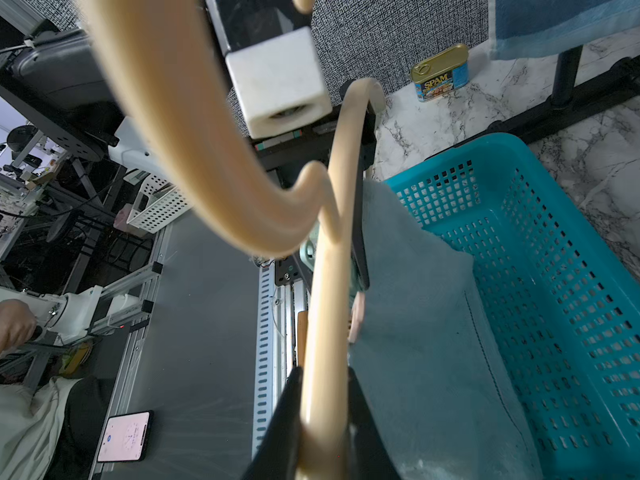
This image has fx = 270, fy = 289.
- distance camera the blue-and-yellow can at (442, 74)
- 49.9 cm
- The spot at pixel (11, 422) is it farther from camera than the spot at pixel (494, 168)?
- yes
- Given 90 cm, is the spot at pixel (388, 101) nearer the camera than that?
- yes
- What's the depth to the spot at pixel (415, 207)?
- 39.8 cm
- Straight-line distance, the spot at pixel (469, 257) to the blue-and-yellow can at (442, 74)?
- 34.7 cm
- Is it the case that the spot at pixel (339, 275) is closer to the camera than the spot at pixel (469, 257)?
- yes
- What's the camera depth reading for the spot at pixel (567, 208)?
- 25.9 cm
- What's the length of the vector from the spot at pixel (339, 275) to the spot at pixel (494, 168)?
- 34.6 cm
